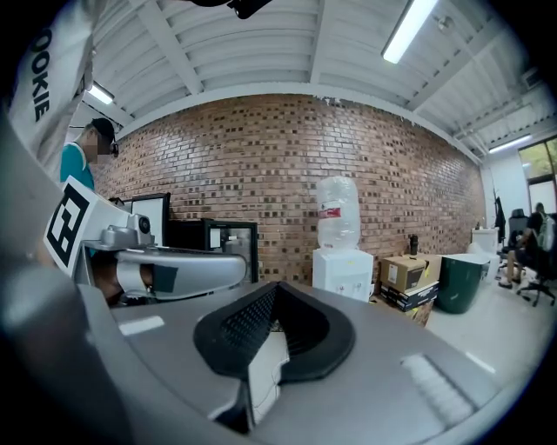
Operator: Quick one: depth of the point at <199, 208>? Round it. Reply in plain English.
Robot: It's roughly 1.06 m from the lens.
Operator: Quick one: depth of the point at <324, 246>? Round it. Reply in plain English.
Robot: It's roughly 0.74 m from the lens.
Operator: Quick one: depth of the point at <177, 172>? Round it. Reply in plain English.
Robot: It's roughly 1.07 m from the lens.
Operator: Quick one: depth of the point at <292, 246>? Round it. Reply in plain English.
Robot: It's roughly 1.04 m from the lens.
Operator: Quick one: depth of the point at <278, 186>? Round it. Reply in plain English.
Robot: It's roughly 1.06 m from the lens.
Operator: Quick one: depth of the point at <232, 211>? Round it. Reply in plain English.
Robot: It's roughly 1.06 m from the lens.
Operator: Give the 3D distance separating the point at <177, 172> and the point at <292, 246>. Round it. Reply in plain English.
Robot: About 1.32 m, straight-line.
